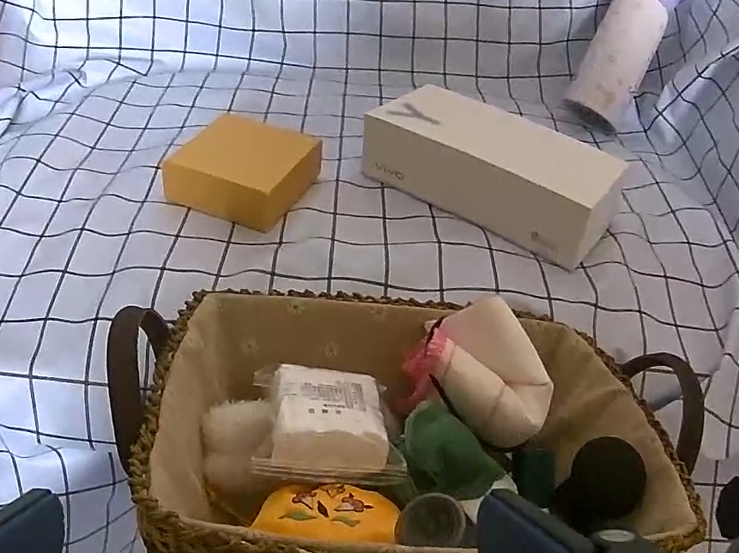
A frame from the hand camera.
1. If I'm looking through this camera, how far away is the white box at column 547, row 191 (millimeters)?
370
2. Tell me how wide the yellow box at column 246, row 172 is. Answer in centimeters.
9.5
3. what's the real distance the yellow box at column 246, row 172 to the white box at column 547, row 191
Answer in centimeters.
19.8
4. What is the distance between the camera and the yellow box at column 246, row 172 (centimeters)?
41.9
